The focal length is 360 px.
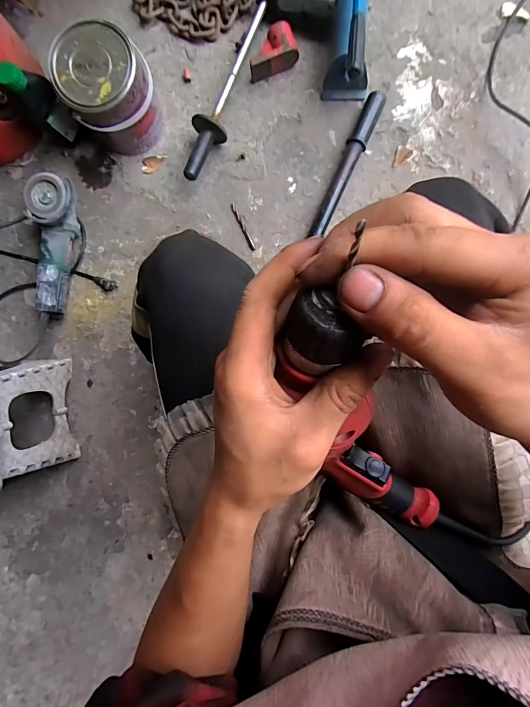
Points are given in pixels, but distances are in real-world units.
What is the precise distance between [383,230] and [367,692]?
0.786 ft

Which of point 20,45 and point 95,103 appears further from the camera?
point 20,45

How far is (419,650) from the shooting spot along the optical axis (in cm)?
21.1

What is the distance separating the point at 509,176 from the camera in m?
0.742

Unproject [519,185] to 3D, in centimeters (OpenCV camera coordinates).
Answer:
(52.0, -34.3, 73.7)

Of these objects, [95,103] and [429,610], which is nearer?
[429,610]

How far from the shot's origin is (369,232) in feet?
0.453

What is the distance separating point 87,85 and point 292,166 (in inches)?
16.01

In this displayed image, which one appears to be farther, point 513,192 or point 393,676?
point 513,192

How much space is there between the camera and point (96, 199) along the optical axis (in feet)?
2.673

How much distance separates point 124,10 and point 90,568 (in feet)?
4.177

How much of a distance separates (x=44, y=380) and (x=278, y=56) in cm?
82.7

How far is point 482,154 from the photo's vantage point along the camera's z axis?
744 millimetres

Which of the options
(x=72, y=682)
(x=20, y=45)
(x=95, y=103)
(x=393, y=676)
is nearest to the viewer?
(x=393, y=676)

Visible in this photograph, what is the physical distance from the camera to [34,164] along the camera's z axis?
0.821 metres

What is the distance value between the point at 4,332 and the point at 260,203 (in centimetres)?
68.2

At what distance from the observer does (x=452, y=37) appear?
0.742 meters

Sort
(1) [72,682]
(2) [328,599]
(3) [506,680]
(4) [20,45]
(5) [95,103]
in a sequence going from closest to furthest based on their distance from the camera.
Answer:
(3) [506,680], (2) [328,599], (5) [95,103], (4) [20,45], (1) [72,682]

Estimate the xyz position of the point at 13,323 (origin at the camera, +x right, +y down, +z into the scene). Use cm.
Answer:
(-60.3, -7.1, 86.4)

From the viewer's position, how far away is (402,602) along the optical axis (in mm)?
284

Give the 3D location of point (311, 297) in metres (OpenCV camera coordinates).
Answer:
(0.020, -0.024, 0.154)

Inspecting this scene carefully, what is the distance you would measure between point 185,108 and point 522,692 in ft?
3.202

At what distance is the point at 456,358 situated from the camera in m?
0.131
